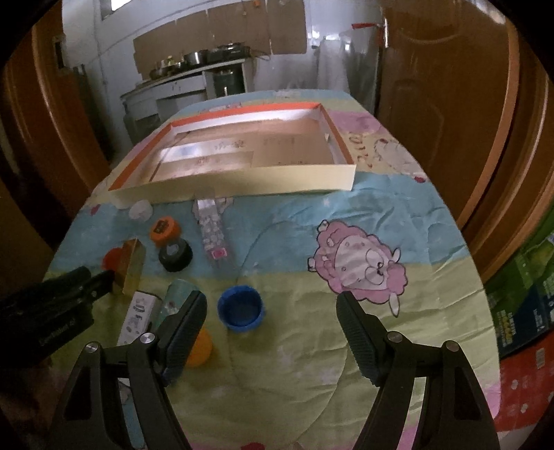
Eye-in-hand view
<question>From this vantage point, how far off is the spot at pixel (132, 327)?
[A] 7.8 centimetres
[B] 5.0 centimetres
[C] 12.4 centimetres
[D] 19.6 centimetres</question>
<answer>C</answer>
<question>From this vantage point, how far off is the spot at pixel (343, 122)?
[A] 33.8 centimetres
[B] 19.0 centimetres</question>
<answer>A</answer>
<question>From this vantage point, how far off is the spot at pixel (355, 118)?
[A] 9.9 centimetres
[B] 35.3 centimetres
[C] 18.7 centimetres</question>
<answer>B</answer>
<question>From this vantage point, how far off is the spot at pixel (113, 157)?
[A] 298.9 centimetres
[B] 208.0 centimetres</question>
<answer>B</answer>
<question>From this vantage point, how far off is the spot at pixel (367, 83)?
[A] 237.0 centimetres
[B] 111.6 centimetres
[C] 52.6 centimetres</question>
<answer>B</answer>
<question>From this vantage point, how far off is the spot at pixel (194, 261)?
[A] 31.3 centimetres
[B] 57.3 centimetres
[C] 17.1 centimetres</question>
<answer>C</answer>
